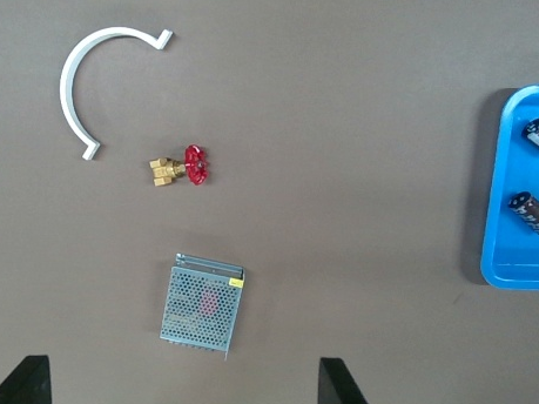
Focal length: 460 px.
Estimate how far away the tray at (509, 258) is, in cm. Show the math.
Actual span ≈ 26.2 cm
Edge pixels: (532, 86), (532, 289)
Span in the image = 289 - 86 = 203 px
Distance from the camera = focal length · actual span / span in the image = 460 · 26.2 / 203 = 59.4 cm
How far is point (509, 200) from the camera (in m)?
0.603
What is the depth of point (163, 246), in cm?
65.1
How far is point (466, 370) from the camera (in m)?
0.663
